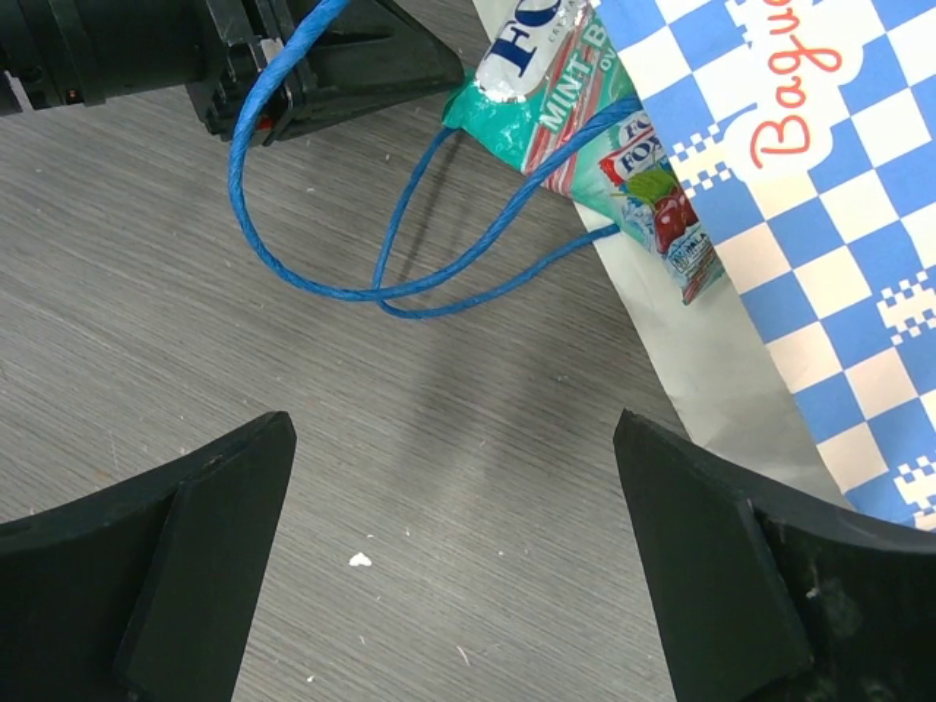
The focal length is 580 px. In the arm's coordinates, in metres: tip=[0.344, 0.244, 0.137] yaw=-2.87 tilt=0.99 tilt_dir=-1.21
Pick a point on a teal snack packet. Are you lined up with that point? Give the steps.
Teal snack packet: at (550, 69)
Where the gripper would land if lowered straight down: (493, 425)
Gap right in the picture ≈ 0.030 m
Gap up in the picture ≈ 0.147 m
Picture right, in the arm's axes = (cos(yaw), sin(yaw)) = (cos(-2.87), sin(-2.87)) = (-0.963, -0.268)
Picture up, in the arm's axes = (-sin(yaw), cos(yaw)) = (0.268, -0.963)
Move = gap right × picture right + gap up × picture up = 0.030 × (-0.963, -0.268) + 0.147 × (0.268, -0.963) = (0.011, -0.150) m
Goal = tip + move = (0.344, 0.244) + (0.011, -0.150) = (0.355, 0.094) m
Length of the move = √(0.011² + (-0.150)²) = 0.150 m
Lined up (within 0.02 m)? 0.150 ≥ 0.02, so no
